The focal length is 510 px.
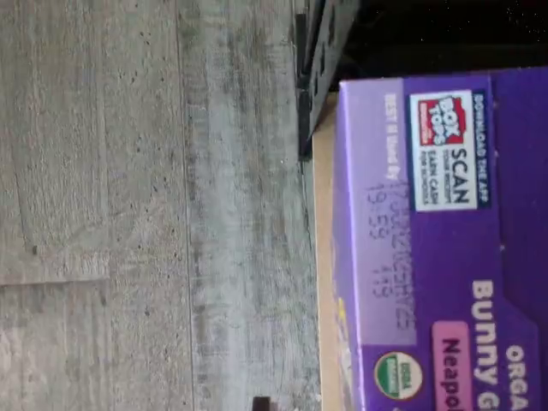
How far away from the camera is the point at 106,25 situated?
383mm

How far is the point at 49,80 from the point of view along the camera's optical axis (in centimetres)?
38.0

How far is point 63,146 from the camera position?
37.9 cm

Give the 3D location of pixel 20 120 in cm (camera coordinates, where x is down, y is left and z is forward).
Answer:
(-6.9, 19.1, 37.9)

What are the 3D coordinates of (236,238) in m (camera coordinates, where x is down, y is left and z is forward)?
(0.017, 0.033, 0.380)

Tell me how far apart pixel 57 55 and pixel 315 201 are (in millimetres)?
225

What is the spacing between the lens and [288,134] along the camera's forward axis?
1.261 feet

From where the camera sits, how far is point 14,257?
376 millimetres

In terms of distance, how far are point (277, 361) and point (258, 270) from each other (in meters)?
0.068

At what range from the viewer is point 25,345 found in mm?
373

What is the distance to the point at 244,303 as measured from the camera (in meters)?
0.379

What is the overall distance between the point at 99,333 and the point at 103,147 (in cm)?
13.5

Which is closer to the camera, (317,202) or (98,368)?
(317,202)

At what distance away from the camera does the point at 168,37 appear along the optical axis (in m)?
0.383

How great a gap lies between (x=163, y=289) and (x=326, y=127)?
0.170 m

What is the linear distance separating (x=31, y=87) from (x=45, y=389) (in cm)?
21.8

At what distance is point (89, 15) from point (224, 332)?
0.253 m

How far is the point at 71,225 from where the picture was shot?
0.377 metres

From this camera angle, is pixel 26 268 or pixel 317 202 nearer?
pixel 317 202

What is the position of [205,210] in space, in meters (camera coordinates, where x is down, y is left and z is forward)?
(-0.003, 0.056, 0.380)
